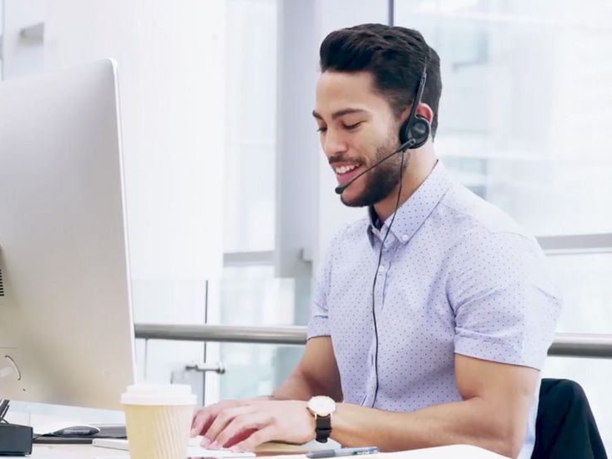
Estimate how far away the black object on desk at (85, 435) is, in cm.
266.8
